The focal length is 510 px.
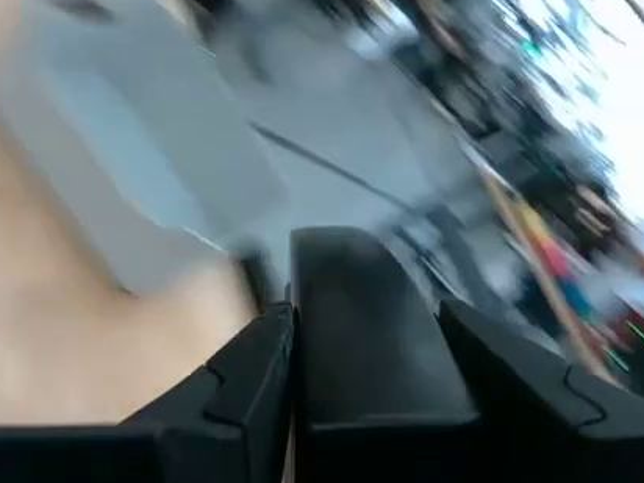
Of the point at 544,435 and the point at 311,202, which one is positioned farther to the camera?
the point at 311,202

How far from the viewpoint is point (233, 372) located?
0.071 metres

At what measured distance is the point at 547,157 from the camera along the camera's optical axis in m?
2.992

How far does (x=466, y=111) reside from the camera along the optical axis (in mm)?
3173

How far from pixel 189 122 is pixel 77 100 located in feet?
0.282

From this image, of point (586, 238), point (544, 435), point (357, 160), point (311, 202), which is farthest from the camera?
point (357, 160)

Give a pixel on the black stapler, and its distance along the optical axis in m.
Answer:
[363, 325], 0.093 m

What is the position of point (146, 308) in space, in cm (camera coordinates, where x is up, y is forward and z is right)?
(-4.6, 34.1, -11.9)

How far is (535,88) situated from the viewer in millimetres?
3005

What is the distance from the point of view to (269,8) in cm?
314.2

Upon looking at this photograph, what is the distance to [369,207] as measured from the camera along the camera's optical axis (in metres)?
2.970

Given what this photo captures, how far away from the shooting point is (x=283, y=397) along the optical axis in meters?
0.080

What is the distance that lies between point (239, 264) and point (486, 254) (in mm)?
2464

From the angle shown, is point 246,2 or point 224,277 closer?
point 224,277

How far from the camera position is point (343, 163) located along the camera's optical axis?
3003 mm

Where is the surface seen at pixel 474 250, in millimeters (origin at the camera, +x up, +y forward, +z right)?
(-51, 2712, 816)

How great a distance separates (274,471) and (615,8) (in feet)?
11.358

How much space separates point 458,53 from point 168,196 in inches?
123.00
